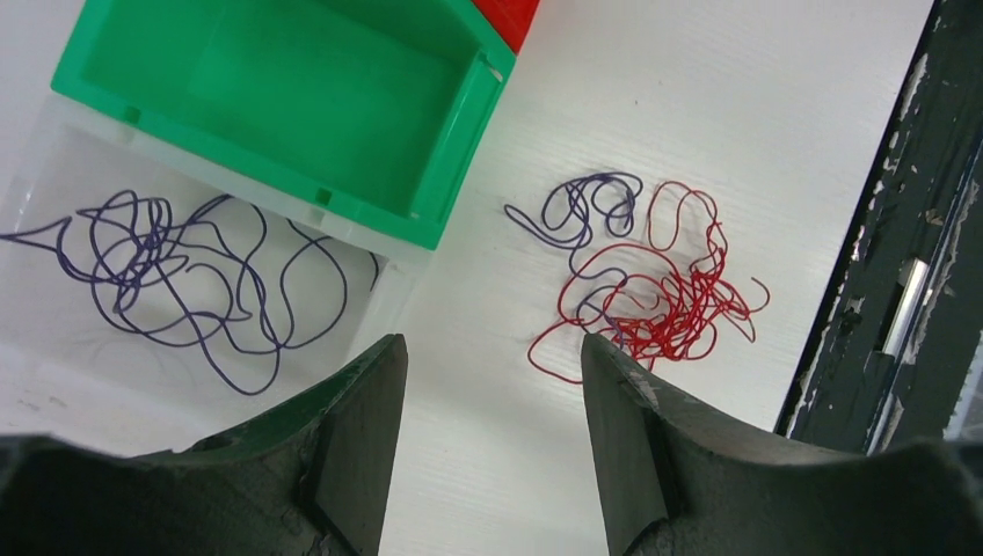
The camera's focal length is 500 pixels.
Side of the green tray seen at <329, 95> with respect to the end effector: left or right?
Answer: left
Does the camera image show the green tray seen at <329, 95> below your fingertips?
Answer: no
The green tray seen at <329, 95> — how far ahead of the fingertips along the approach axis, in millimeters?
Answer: 197 mm
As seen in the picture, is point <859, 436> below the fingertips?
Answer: yes
